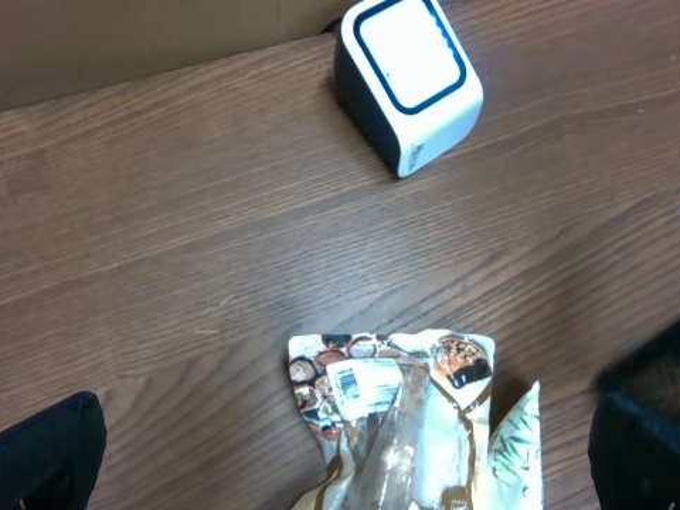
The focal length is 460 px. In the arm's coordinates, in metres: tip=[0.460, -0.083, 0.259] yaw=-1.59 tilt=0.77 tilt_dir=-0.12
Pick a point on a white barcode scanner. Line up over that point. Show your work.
White barcode scanner: at (410, 89)
Going straight down, the gripper lands at: (303, 408)
Gap right in the picture ≈ 0.072 m
Gap up in the picture ≈ 0.231 m
Picture right, in the arm's axes = (cos(yaw), sin(yaw)) = (cos(-1.59), sin(-1.59)) = (-0.019, -1.000)
Picture up, in the arm's axes = (-sin(yaw), cos(yaw)) = (1.000, -0.019)
Move = gap right × picture right + gap up × picture up = 0.072 × (-0.019, -1.000) + 0.231 × (1.000, -0.019) = (0.230, -0.076) m
Target = tip + move = (0.460, -0.083) + (0.230, -0.076) = (0.690, -0.159) m
Length of the move = √(0.230² + (-0.076)²) = 0.242 m
Lined up before the move (within 0.02 m)? 0.242 ≥ 0.02, so no
